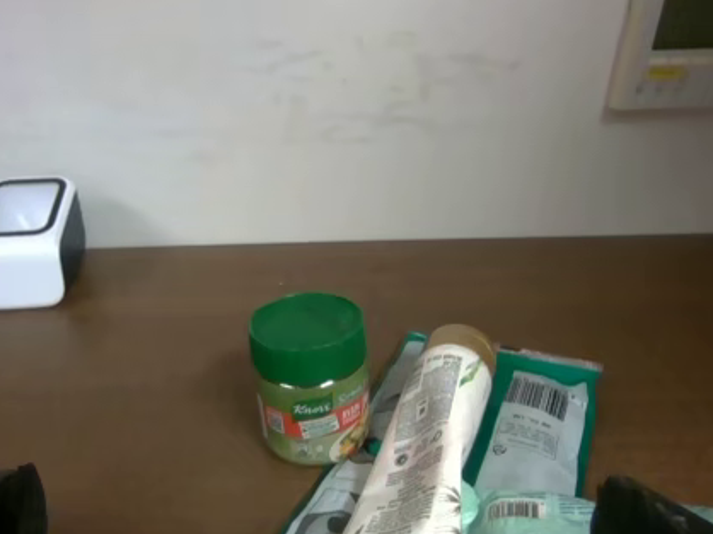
How much farther forward along the tool axis is the jar than the fingertips?
(A) 177 millimetres
(B) 287 millimetres

A

The jar sideways from the fingers: how far?

2 millimetres to the right

